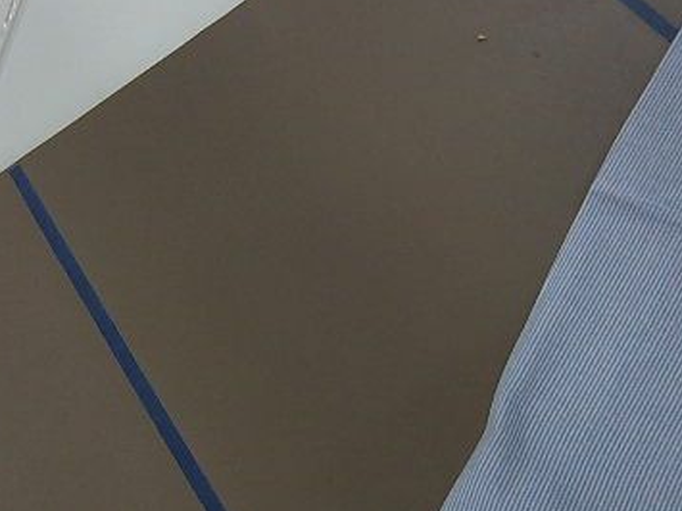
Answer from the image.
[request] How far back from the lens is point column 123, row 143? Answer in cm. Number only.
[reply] 63.4
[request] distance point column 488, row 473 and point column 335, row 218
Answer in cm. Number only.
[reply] 19.0
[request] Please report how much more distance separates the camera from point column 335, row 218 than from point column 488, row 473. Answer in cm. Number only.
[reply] 9.5
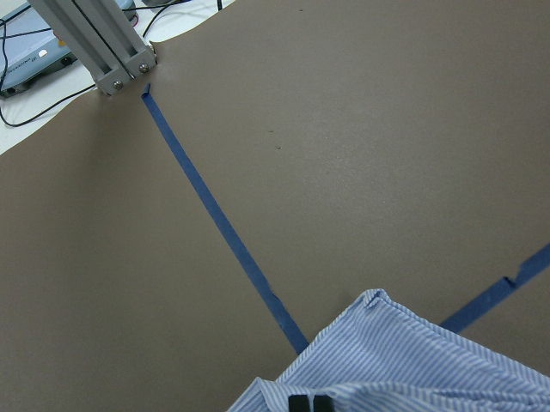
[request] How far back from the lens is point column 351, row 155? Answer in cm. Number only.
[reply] 31.3
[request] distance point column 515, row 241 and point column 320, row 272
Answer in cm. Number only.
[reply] 12.3
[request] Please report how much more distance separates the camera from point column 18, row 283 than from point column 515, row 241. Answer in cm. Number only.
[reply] 9.8
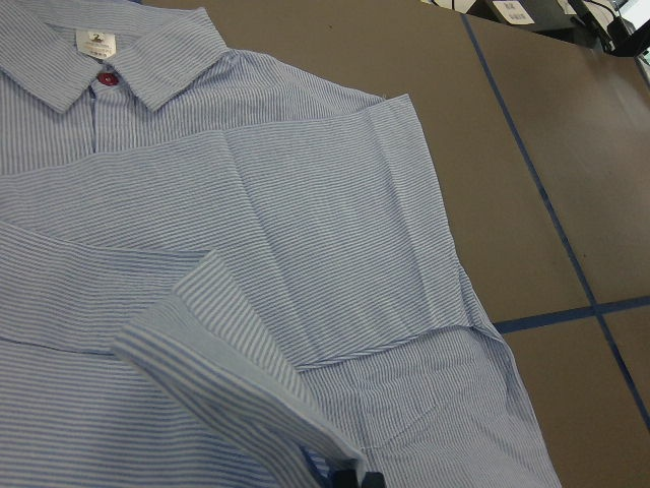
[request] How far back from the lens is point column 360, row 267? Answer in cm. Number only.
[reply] 35.7
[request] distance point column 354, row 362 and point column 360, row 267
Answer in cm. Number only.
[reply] 7.5
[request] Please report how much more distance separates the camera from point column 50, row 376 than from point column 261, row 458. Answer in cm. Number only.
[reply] 5.0
